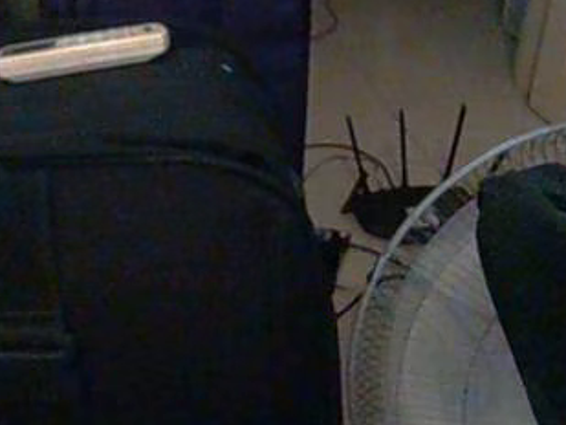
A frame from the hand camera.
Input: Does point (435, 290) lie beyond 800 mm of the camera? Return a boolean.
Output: False
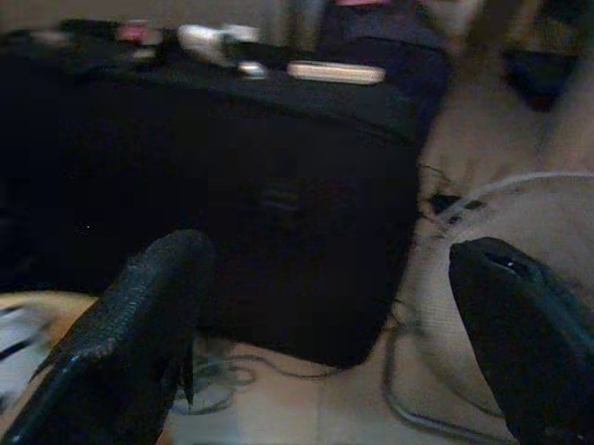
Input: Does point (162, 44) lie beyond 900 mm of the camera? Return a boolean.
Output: False
